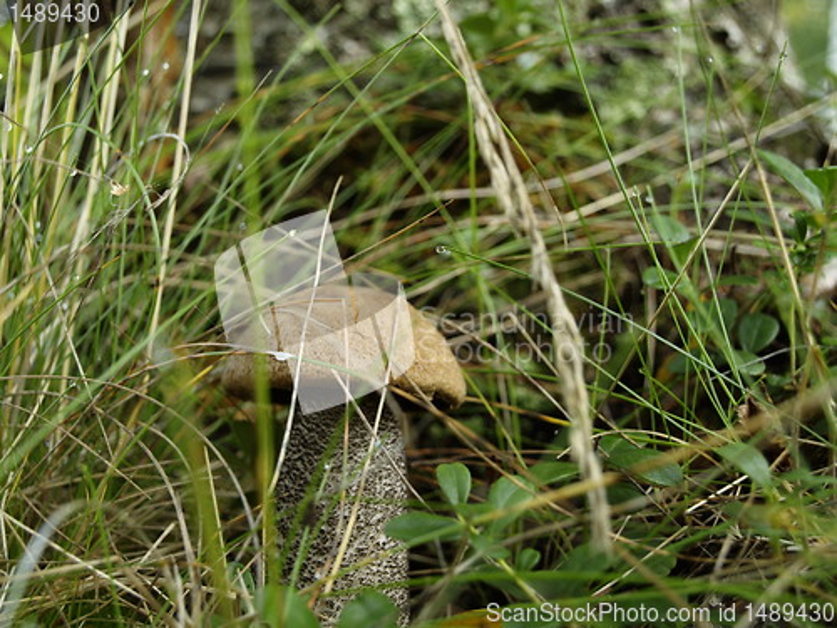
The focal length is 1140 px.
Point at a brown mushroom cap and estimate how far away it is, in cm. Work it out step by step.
Position in the image: (338, 315)
Edge pixels: (241, 334), (452, 354)
Span in pixels = sqrt((452 - 241)^2 + (354 - 334)^2) = 212 px
Actual span ≈ 7.8 cm
Depth = focal length * actual span / span in pixels = 1140 * 7.8 / 212 = 41.9 cm
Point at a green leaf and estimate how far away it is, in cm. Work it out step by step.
Position in the image: (424, 528)
Edge pixels: (387, 526), (461, 528)
Span in pixels = sqrt((461 - 387)^2 + (528 - 526)^2) = 74 px
Actual span ≈ 2.2 cm
Depth = focal length * actual span / span in pixels = 1140 * 2.2 / 74 = 33.9 cm
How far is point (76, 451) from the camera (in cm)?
43.9
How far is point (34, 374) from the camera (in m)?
0.448
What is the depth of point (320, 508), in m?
0.429
